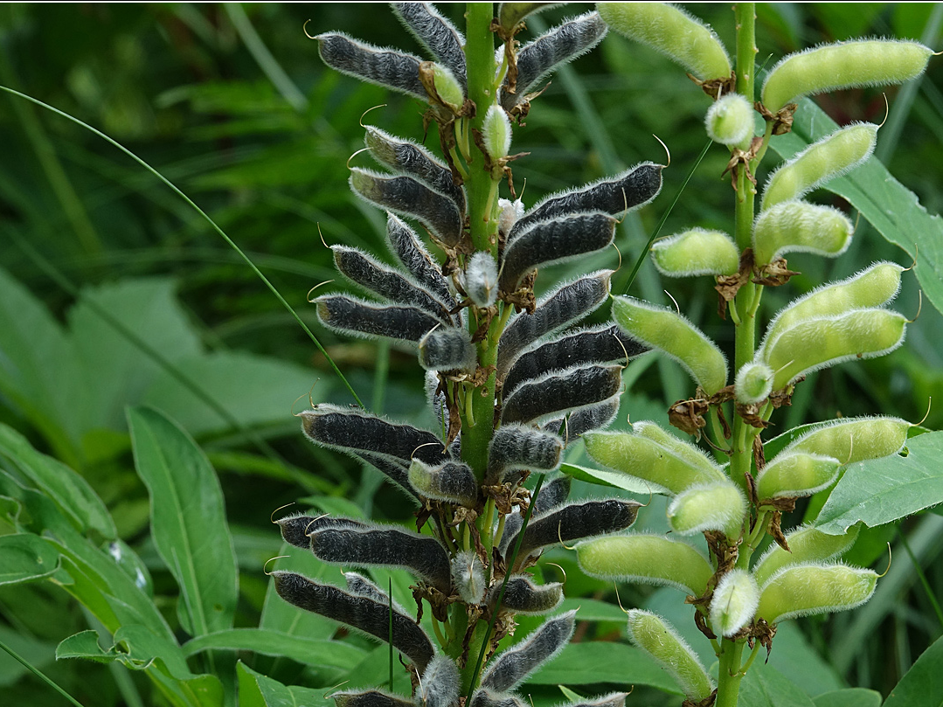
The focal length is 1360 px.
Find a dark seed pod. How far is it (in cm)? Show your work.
Pixel: (357, 613)
Endpoints: (269, 574), (434, 650)
Span in the image = √((434 - 269)² + (650 - 574)²) = 182 px
Physical span ≈ 4.0 cm
Distance from the camera = focal length · physical span / span in the image = 1360 · 4.0 / 182 = 29.9 cm
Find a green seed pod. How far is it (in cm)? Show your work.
Pixel: (843, 67)
Endpoints: (761, 90), (932, 51)
Span in the image = √((932 - 761)² + (90 - 51)²) = 175 px
Physical span ≈ 3.7 cm
Distance from the camera = focal length · physical span / span in the image = 1360 · 3.7 / 175 = 28.8 cm
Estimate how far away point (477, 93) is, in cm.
28.0
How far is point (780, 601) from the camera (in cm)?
28.6
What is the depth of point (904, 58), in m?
0.288
